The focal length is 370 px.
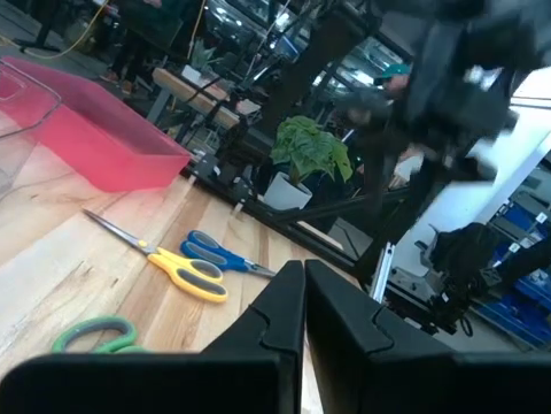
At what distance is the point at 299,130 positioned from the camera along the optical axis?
793 mm

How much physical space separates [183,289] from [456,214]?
3.631 metres

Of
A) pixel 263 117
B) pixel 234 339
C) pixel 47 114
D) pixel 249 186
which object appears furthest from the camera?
pixel 249 186

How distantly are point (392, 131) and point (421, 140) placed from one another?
0.044 meters

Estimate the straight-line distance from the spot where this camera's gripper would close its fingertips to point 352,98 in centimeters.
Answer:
27.0

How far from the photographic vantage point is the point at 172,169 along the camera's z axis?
621 millimetres

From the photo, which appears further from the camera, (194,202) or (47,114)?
(194,202)

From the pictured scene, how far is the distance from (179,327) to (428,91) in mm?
331

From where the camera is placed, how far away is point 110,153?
490 millimetres

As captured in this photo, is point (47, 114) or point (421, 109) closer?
point (421, 109)

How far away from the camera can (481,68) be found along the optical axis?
350 mm

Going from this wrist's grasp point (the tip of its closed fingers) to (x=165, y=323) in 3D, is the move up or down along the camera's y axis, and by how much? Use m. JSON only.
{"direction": "down", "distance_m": 0.093}

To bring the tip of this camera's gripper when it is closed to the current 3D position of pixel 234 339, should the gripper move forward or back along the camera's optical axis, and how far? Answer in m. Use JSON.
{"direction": "back", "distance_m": 0.048}

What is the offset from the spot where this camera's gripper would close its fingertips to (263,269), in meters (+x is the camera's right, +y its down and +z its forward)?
(-0.029, 0.076, 0.462)

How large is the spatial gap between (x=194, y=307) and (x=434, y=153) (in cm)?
29.9

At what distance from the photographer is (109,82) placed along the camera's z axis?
3.673m

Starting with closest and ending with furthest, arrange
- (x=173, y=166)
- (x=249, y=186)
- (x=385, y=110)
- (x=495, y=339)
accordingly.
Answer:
(x=385, y=110) < (x=173, y=166) < (x=249, y=186) < (x=495, y=339)

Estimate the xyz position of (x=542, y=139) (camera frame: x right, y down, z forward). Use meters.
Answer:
(2.502, -0.629, 3.457)

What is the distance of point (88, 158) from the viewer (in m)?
0.502

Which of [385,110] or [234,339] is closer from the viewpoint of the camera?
[234,339]

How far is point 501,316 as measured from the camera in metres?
4.002

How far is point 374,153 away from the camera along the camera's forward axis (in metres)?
0.365

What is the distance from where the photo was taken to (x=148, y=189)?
59.8cm

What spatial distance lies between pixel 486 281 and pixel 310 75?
599 millimetres

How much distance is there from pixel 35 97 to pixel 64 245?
281mm

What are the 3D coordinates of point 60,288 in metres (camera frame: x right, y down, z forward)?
(-0.187, 0.070, 0.320)

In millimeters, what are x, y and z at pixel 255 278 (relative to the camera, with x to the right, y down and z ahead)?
(-29, 105, 545)
